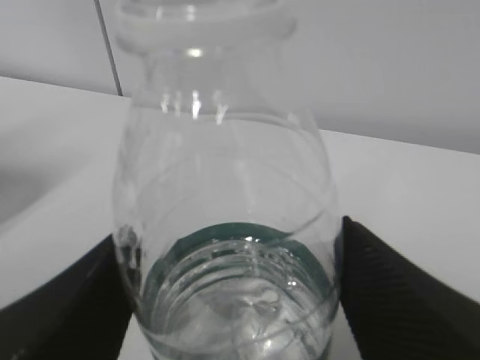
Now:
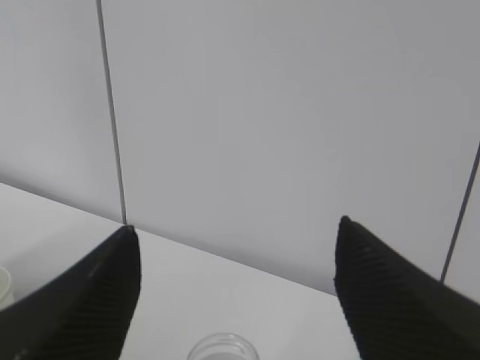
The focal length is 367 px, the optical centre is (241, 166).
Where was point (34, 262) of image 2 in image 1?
[19, 132]
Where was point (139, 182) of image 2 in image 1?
[128, 39]
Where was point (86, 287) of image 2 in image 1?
on the gripper
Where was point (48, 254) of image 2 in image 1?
[34, 125]
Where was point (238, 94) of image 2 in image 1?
out of view
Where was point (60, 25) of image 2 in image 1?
out of view
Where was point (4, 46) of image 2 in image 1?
out of view
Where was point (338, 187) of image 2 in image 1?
out of view
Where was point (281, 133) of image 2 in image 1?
out of view
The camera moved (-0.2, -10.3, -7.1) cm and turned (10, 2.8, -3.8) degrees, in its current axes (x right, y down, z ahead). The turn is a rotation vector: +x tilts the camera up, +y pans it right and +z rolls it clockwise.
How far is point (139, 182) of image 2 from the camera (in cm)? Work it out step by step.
Same point in image 1: (128, 39)
Lens distortion: small
With the camera's turn undone = (128, 39) rotated by (-10, -2.8, 3.8) degrees = (120, 98)
Shift in y = 98 - 182 = -84 px
Pixels from centre = 98 - 166 = -68 px
Depth = (focal length * move down - pixels from centre * move ahead) / shift = (367 * (-10.3) - (-68) * (-7.1)) / (-84) = (-3780.1 - 482.8) / (-84) = -4262.9 / (-84) = 50.7 cm
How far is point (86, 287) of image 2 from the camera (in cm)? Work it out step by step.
Same point in image 1: it moves with the camera, so can't triangulate
Depth by eye: about 8.1 cm
